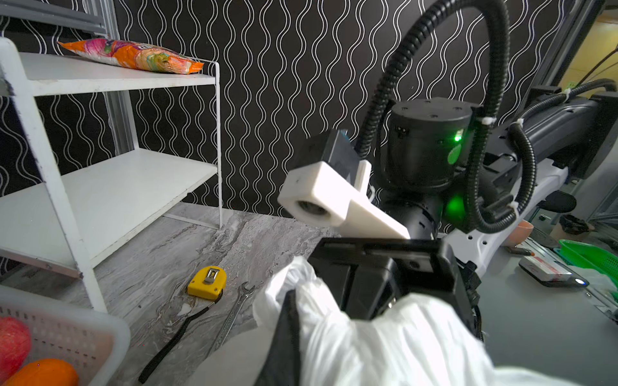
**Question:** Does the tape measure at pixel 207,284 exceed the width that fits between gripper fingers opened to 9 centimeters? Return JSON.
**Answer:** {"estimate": false}

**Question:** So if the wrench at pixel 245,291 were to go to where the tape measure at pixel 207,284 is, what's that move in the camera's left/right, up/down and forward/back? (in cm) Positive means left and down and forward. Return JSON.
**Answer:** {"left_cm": 6.2, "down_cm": -2.4, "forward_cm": -2.6}

